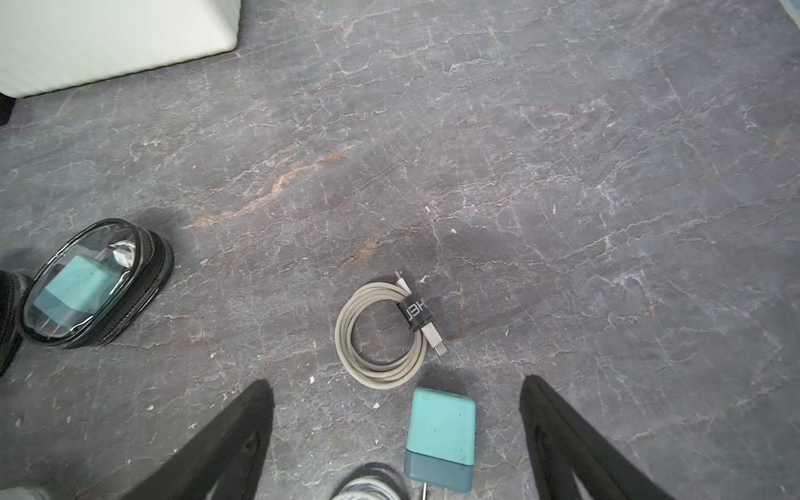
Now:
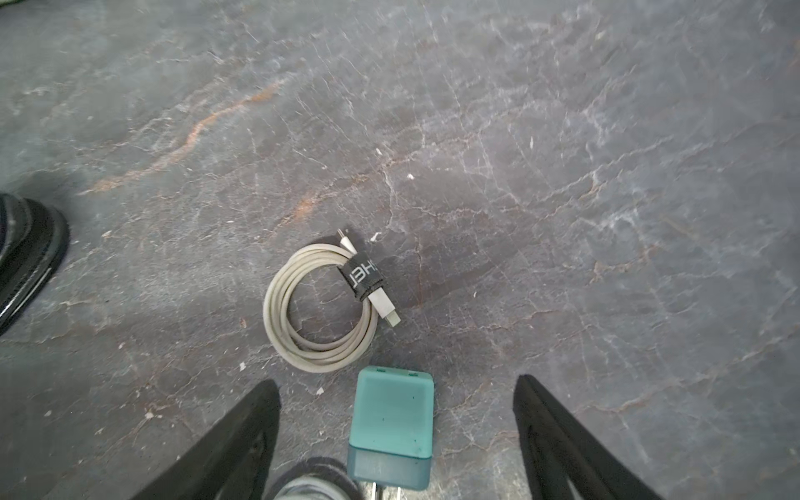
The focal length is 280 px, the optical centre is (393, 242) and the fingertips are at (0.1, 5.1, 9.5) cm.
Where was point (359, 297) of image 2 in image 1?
[413, 328]
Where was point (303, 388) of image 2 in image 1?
[362, 402]
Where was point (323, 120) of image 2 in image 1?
[383, 180]
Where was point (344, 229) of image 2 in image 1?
[398, 271]
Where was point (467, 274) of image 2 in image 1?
[500, 315]
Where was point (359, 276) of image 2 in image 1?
[414, 311]
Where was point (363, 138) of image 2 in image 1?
[415, 197]
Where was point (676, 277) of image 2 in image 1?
[677, 330]
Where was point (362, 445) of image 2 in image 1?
[418, 450]
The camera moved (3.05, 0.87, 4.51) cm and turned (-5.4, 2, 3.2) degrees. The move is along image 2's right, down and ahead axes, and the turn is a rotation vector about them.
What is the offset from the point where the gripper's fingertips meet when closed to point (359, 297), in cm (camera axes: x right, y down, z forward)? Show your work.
Match in image 1: (413, 328)
Lens distortion: small
Corrected for the turn = (413, 328) rotated by (5.4, -2, -3.2) degrees = (407, 299)
Parallax in x = 407 - 359 = 48 px
Pixels from centre = 407 - 393 = 14 px
Depth = (focal length · move right - pixels from centre · move ahead) / parallax = (280 · 3.05 - 14 · 4.51) / 48 = (854 - 63.14) / 48 = 790.86 / 48 = 16.5 cm
Right of the camera ≈ -2.0 cm
Down from the camera ≈ 3.0 cm
From the fingertips = (right, down, depth) - fingertips = (-2.0, 3.0, 16.5) - (0.1, 5.1, 9.5) = (-2.1, -2.1, 7.0) cm
If I closed now, would that point be between the fingertips? no
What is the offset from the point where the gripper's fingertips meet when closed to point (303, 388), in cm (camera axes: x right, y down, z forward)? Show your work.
Match in image 1: (362, 402)
Lens distortion: small
Corrected for the turn = (362, 402) rotated by (5.4, -2, -3.2) degrees = (362, 371)
Parallax in x = 362 - 303 = 59 px
Pixels from centre = 362 - 393 = -31 px
Depth = (focal length · move right - pixels from centre · move ahead) / parallax = (280 · 3.05 - (-31) · 4.51) / 59 = (854 - (-139.81)) / 59 = 993.81 / 59 = 16.8 cm
Right of the camera ≈ -5.4 cm
Down from the camera ≈ 8.2 cm
From the fingertips = (right, down, depth) - fingertips = (-5.4, 8.2, 16.8) - (0.1, 5.1, 9.5) = (-5.5, 3.1, 7.3) cm
If I closed now, would that point be between the fingertips? no
